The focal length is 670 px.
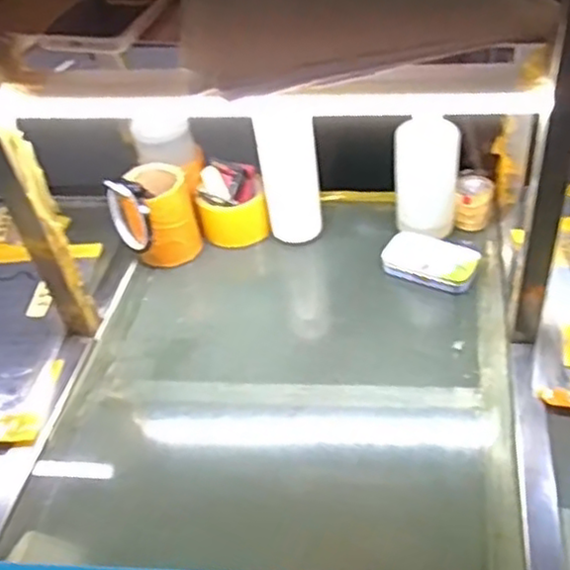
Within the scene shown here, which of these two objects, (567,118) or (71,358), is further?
(71,358)

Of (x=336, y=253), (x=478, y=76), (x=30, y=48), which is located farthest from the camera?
(x=336, y=253)

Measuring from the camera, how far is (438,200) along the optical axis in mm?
839

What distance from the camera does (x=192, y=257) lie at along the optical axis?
0.904 m

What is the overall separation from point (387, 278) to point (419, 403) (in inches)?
7.58

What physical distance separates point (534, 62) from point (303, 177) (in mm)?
344

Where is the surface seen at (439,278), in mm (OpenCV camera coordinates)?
(183, -6, 785)

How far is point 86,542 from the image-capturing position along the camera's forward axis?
62.3 centimetres

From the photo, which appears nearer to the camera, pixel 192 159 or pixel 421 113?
pixel 421 113

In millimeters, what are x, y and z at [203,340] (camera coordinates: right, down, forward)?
(-94, 68, 799)

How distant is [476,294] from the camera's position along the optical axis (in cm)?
78.0

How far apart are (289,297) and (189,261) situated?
0.469ft

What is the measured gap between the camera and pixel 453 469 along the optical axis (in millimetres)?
610

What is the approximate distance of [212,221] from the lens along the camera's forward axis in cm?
89.3

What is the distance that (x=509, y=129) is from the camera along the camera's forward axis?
868 mm

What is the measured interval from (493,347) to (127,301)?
0.441 metres

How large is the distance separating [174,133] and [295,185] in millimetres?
166

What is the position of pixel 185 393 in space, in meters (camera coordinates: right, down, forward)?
(-0.104, 0.117, 0.720)

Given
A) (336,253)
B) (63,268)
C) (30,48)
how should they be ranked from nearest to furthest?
(30,48)
(63,268)
(336,253)

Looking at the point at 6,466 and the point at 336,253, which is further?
the point at 336,253

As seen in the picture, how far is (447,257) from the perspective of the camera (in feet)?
2.646

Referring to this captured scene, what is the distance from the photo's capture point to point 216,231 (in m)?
0.900

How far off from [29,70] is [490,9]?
1.371ft
